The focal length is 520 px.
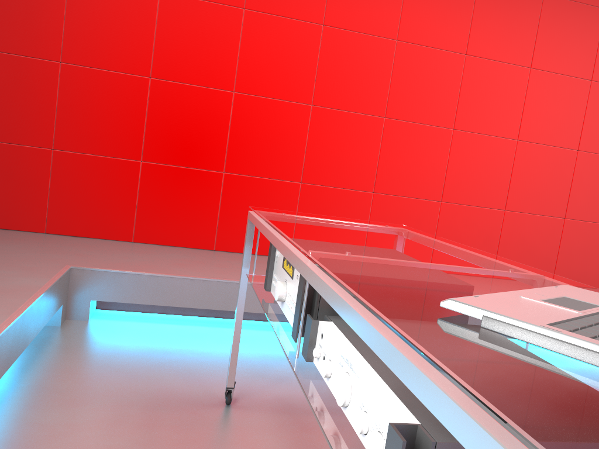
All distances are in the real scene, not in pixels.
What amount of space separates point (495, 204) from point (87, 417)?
3014 millimetres

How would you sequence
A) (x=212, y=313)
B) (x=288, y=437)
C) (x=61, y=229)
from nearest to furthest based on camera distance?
(x=288, y=437), (x=212, y=313), (x=61, y=229)

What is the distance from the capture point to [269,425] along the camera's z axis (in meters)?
1.68

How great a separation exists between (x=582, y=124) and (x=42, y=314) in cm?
366

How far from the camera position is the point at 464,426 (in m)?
0.37

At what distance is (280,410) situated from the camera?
1.80m

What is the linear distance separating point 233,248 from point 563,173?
2430mm

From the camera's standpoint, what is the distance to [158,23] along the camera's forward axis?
3058mm

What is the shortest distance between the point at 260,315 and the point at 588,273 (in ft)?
8.67

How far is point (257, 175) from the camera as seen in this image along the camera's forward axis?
130 inches

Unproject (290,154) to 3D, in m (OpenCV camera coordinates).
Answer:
(-0.06, -0.45, 3.32)

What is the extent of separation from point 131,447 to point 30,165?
2138 millimetres

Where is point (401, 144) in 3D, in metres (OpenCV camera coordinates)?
(0.68, -0.54, 3.47)

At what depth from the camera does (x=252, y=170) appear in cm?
329

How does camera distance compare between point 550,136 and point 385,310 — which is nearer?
point 385,310

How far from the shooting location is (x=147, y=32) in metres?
3.05

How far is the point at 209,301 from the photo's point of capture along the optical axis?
8.29ft

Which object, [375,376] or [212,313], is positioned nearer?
[375,376]

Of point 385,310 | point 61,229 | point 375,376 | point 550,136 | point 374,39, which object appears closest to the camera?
point 385,310

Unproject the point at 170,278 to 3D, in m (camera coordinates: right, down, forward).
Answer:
(-0.61, 0.26, 2.47)

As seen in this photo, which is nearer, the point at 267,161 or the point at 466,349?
the point at 466,349

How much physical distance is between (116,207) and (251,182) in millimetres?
835

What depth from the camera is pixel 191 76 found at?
10.3 feet
